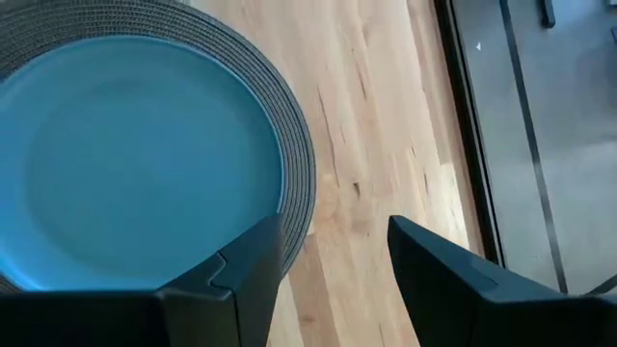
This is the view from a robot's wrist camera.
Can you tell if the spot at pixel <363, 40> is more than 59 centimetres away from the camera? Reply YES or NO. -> NO
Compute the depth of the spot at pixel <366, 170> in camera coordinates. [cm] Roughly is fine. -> 42 centimetres
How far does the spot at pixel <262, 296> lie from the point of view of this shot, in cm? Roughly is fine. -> 8 centimetres
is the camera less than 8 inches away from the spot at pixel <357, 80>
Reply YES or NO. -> NO
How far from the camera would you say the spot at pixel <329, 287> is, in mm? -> 386 millimetres
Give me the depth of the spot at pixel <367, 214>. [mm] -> 414 millimetres
